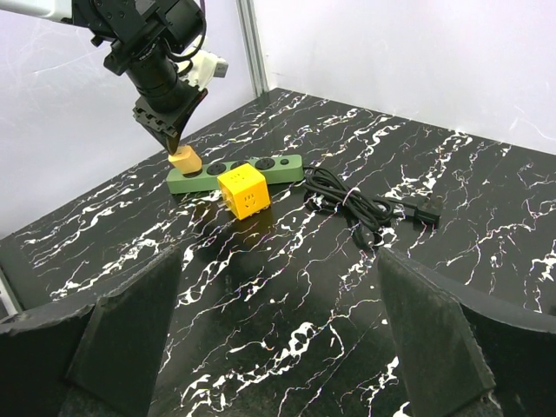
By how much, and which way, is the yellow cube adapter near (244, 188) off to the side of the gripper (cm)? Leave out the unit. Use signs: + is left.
5.3

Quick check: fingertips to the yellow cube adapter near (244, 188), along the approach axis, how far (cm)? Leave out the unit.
28.1

